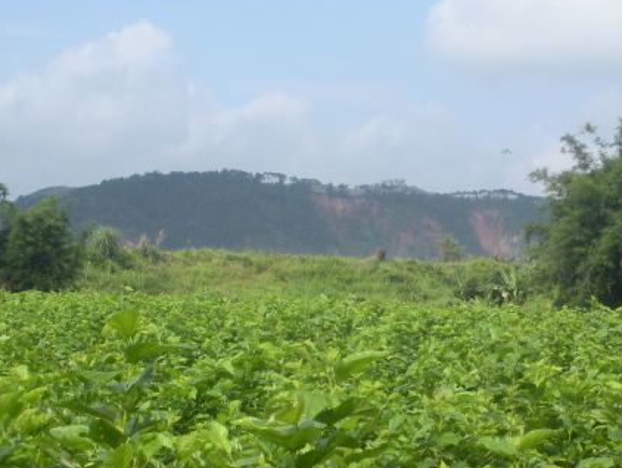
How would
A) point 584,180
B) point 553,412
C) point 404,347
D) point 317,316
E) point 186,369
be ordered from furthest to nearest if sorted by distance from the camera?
point 584,180 > point 317,316 > point 404,347 > point 186,369 > point 553,412

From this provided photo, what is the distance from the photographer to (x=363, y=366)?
2.38 m

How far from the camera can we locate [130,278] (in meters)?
43.5

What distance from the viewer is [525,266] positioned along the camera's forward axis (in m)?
38.8

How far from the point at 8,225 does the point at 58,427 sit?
41.5 m

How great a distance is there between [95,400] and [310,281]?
141 feet

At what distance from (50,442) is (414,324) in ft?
30.8

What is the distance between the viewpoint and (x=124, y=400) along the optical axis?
2833 mm

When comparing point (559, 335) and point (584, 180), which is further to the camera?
point (584, 180)

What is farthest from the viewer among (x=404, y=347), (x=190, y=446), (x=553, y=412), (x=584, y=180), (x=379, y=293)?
(x=379, y=293)

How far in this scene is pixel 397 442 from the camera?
3357 mm

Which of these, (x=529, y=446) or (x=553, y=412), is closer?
(x=529, y=446)

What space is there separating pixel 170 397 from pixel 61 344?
5.95 meters

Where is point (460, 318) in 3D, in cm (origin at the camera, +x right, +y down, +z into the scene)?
(217, 121, 1321)

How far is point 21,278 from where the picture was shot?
41.4 metres

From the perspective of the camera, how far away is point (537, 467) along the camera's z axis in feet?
9.39

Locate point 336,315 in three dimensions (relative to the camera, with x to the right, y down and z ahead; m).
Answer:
(0.40, 1.24, 14.01)

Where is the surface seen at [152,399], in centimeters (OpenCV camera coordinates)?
(-75, 80, 453)

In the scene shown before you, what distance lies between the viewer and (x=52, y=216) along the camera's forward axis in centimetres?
4229

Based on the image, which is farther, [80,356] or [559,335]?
[559,335]

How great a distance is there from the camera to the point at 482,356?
769 cm

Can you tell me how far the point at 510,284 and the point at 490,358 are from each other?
2960 cm

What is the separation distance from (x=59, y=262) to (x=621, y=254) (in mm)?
24384
